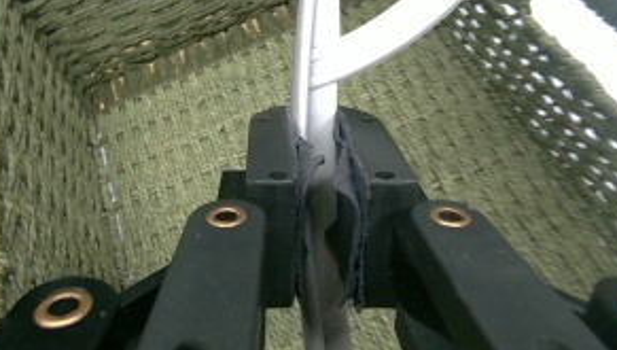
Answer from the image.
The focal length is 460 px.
What is the depth separation between the point at (x=238, y=236) and the basket near (x=183, y=124), the farther of the two? -> 0.239 m
From where the camera is, is the point at (x=588, y=109) the more distant one compared to the point at (x=73, y=73)? (yes/no) -> No
